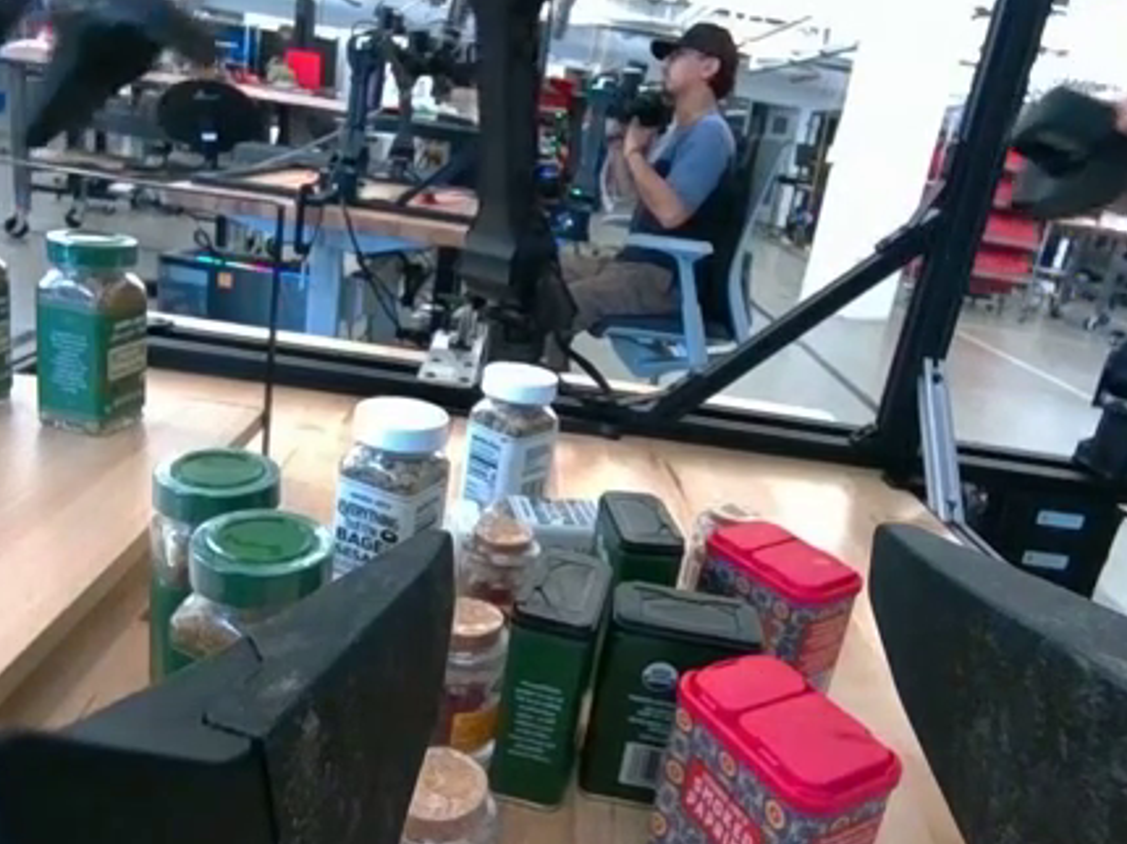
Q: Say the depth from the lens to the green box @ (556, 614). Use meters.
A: about 0.307 meters
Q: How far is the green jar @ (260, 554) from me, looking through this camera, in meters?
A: about 0.268 meters
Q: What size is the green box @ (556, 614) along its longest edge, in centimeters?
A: about 9.5 centimeters
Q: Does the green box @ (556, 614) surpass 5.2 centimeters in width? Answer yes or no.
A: no
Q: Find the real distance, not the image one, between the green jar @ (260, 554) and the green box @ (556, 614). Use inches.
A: about 4.1 inches
